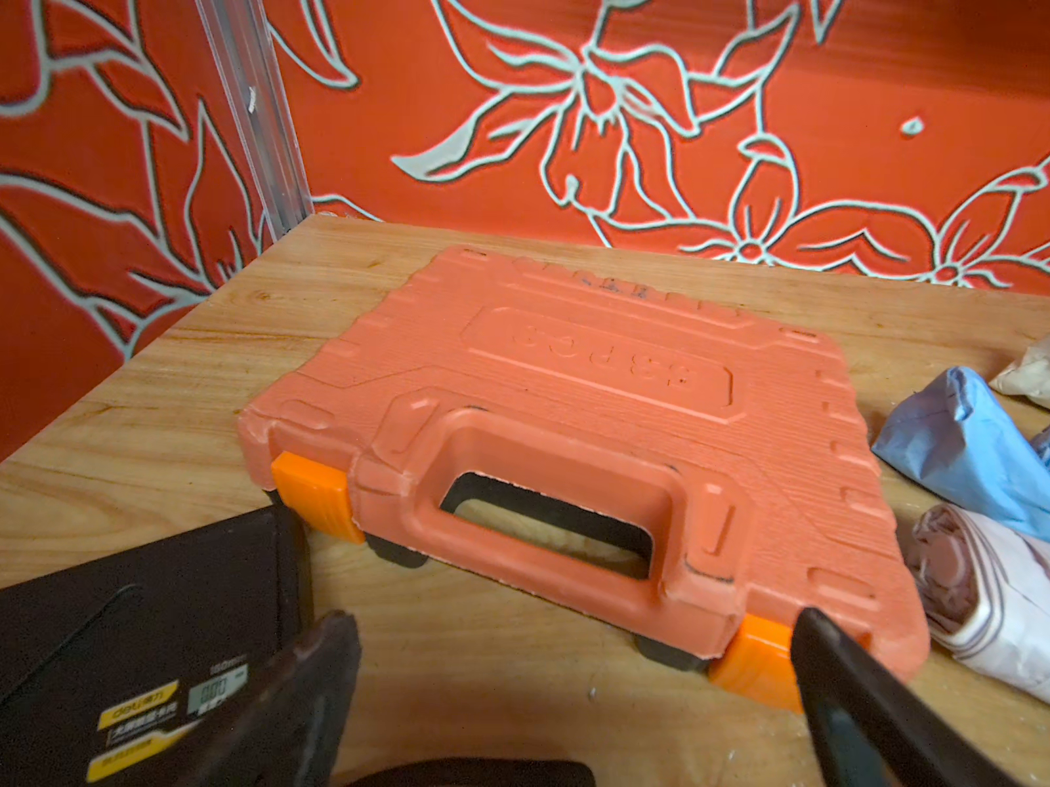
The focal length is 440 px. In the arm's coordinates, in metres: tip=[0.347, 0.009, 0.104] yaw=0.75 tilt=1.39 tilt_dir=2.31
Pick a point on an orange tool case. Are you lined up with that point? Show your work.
Orange tool case: at (625, 400)
Going straight down, the gripper lands at: (553, 754)
Error right in the image ~ 0.027 m
Error up in the image ~ 0.113 m
Image right, in the arm's axes = (cos(yaw), sin(yaw)) = (cos(0.75), sin(0.75)) = (0.732, 0.682)
Image up, in the arm's axes = (-sin(yaw), cos(yaw)) = (-0.682, 0.732)
Move = error right * image right + error up * image up = 0.027 * (0.732, 0.682) + 0.113 * (-0.682, 0.732) = (-0.057, 0.101) m
Goal = tip + move = (0.347, 0.009) + (-0.057, 0.101) = (0.290, 0.110) m
Length of the move = sqrt((-0.057)**2 + 0.101**2) = 0.116 m
Lined up (within 0.02 m)? 0.116 >= 0.02, so no
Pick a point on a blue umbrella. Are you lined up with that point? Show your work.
Blue umbrella: at (948, 441)
Going straight down, the gripper lands at: (553, 754)
Error right in the image ~ 0.204 m
Error up in the image ~ 0.123 m
Image right, in the arm's axes = (cos(yaw), sin(yaw)) = (cos(0.75), sin(0.75)) = (0.732, 0.682)
Image up, in the arm's axes = (-sin(yaw), cos(yaw)) = (-0.682, 0.732)
Move = error right * image right + error up * image up = 0.204 * (0.732, 0.682) + 0.123 * (-0.682, 0.732) = (0.065, 0.229) m
Goal = tip + move = (0.347, 0.009) + (0.065, 0.229) = (0.412, 0.238) m
Length of the move = sqrt(0.065**2 + 0.229**2) = 0.238 m
Lined up (within 0.02 m)? 0.238 >= 0.02, so no
